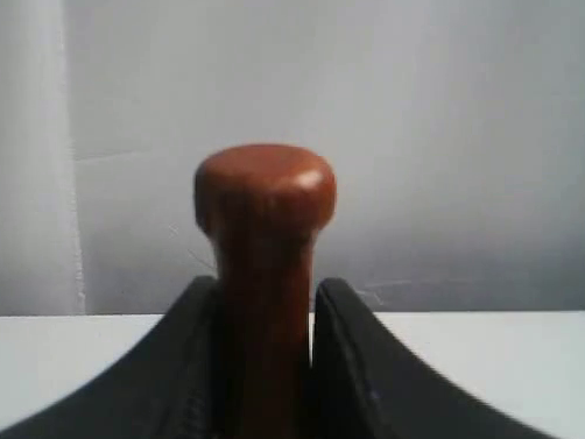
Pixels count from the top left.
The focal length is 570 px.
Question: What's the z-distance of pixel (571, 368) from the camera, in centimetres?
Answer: 53.5

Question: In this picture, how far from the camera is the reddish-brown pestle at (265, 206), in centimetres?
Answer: 9.6

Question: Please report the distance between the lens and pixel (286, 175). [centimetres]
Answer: 9.7

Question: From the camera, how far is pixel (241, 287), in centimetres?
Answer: 10.3

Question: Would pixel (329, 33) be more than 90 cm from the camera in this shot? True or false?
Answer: False.

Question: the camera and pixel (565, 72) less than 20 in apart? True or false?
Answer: False.

